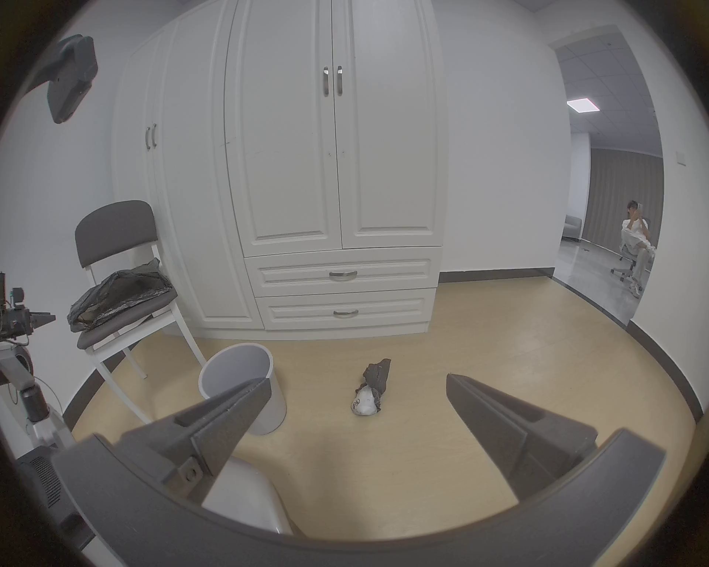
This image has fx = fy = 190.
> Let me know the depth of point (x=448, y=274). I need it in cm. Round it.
138
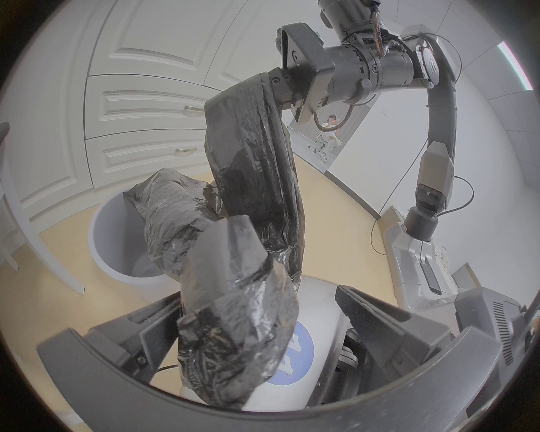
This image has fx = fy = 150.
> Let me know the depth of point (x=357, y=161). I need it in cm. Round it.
181
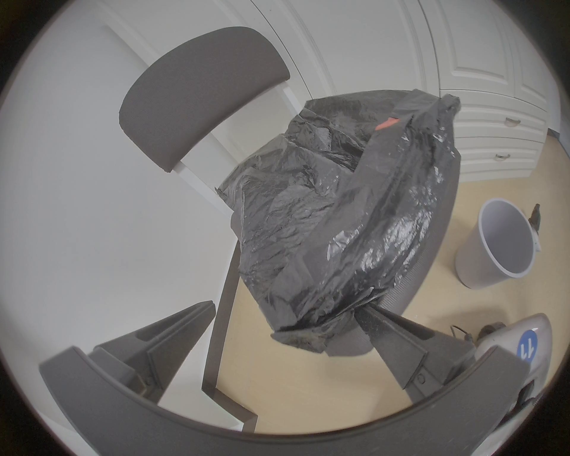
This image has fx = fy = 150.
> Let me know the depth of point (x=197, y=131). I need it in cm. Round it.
25
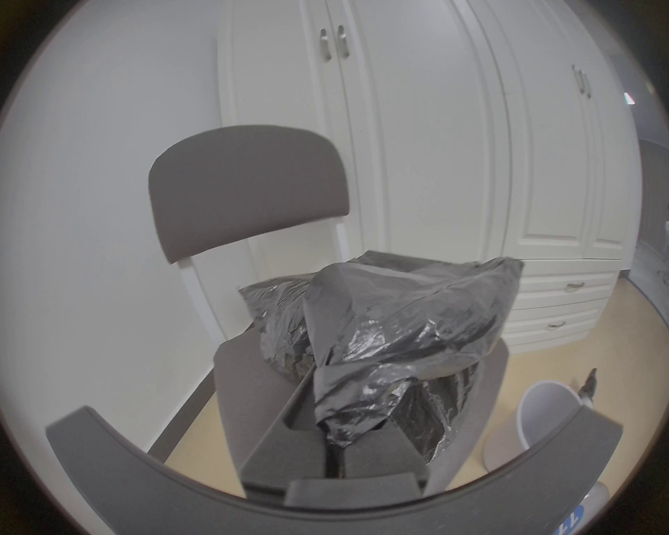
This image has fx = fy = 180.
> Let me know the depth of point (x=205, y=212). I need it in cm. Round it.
24
